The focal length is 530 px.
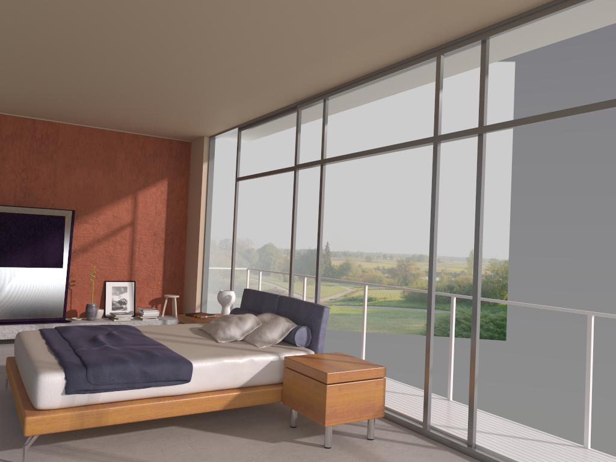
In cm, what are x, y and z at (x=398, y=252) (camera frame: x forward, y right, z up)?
(2470, 419, -102)

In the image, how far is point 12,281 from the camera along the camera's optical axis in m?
7.12

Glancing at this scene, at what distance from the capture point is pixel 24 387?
4.06 m

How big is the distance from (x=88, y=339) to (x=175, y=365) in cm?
105

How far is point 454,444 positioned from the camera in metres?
4.01

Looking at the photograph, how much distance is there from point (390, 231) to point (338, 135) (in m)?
5.13

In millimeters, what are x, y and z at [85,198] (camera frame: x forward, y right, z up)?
(8033, -3356, 485)

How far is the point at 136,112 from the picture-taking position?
23.2 ft

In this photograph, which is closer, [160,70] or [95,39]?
[95,39]

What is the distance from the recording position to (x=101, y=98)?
6472mm

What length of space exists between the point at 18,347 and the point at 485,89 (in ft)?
14.2

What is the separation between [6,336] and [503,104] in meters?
22.8

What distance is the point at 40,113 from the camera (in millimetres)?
7380

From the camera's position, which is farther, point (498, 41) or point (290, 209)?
point (290, 209)

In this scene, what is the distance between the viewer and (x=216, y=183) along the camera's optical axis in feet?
85.0

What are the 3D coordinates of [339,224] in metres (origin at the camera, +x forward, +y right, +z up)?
(25.09, 1.49, 0.33)

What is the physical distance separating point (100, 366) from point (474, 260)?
2.80 metres

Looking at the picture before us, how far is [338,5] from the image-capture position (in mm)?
3699

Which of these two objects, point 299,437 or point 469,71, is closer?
point 299,437

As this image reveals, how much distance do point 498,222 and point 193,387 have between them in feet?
73.3

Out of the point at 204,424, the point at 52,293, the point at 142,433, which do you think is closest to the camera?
the point at 142,433

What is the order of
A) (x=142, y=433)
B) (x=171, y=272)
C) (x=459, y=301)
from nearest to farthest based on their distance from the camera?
(x=142, y=433) → (x=171, y=272) → (x=459, y=301)

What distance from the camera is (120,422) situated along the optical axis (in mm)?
3724
